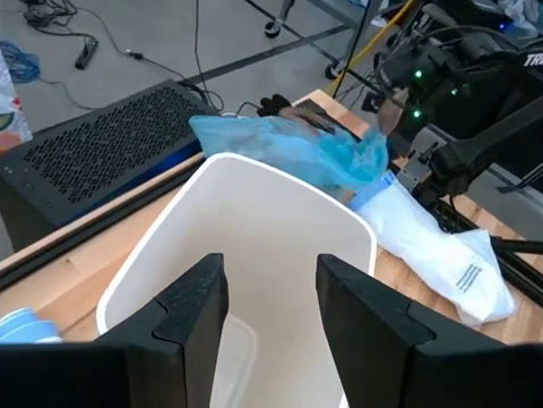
Prompt: Is it the case that the blue-and-white cylinder located at 23,330 lies farther from the camera than point 492,144?
Response: No.

Prompt: Give me the range from the camera to the bin located at 248,261. Use m. Roughly is fine. Leave out the unit.
Response: 0.44

Prompt: Looking at this photo, what's the depth of point 5,340, in m? Roughly is fine. Leave out the unit.
Response: 0.40

